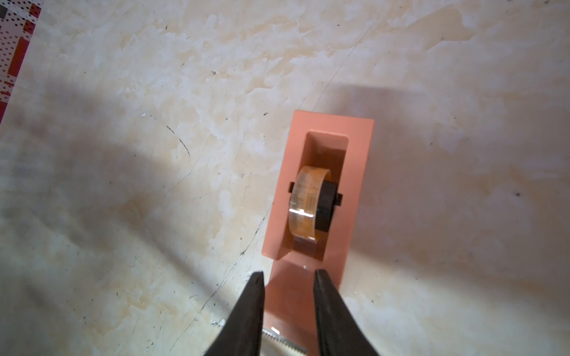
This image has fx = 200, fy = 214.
pixel (x=233, y=258) depth value (inches) = 7
camera depth of pixel (x=59, y=211) (inches) = 10
distant one of pixel (x=218, y=213), pixel (x=344, y=135) = pixel (x=218, y=213)
farther from lens, pixel (x=276, y=176) or pixel (x=137, y=154) = pixel (x=137, y=154)
direct distance pixel (x=344, y=135)–pixel (x=233, y=258) (inches) = 5
distance camera to pixel (x=204, y=55) (inches) = 9
